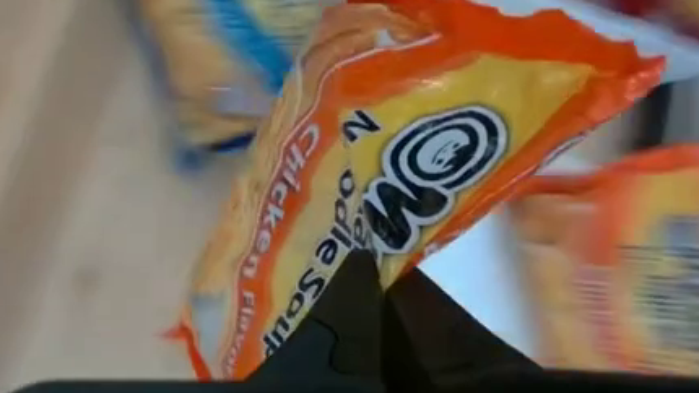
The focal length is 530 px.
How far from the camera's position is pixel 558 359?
0.313 meters

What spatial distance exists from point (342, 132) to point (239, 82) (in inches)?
5.91

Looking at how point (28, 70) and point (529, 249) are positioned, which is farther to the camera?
point (529, 249)

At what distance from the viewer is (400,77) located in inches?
4.53

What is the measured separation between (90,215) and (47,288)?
0.137 feet

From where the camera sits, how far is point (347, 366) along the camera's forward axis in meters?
0.063

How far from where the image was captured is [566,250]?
0.289m

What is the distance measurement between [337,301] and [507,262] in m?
0.269

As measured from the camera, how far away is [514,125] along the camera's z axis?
0.101 m

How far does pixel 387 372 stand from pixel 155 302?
0.219 meters

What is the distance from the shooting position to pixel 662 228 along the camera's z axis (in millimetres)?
258

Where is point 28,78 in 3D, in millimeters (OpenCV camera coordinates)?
(-168, -62, 263)

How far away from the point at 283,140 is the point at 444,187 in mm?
54

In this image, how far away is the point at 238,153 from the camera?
29.2cm

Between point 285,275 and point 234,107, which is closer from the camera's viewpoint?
point 285,275

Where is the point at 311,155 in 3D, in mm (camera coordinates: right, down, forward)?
(-9, -10, 126)

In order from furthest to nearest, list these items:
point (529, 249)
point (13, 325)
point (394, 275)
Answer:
point (529, 249) → point (13, 325) → point (394, 275)

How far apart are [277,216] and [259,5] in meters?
0.154

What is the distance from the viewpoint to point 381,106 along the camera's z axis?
0.372 feet

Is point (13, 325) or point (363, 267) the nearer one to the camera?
point (363, 267)

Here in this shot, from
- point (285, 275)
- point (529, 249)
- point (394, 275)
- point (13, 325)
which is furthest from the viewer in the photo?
point (529, 249)

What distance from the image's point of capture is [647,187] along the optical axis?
264mm

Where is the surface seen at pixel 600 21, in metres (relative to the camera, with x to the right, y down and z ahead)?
(0.129, -0.091, 0.279)
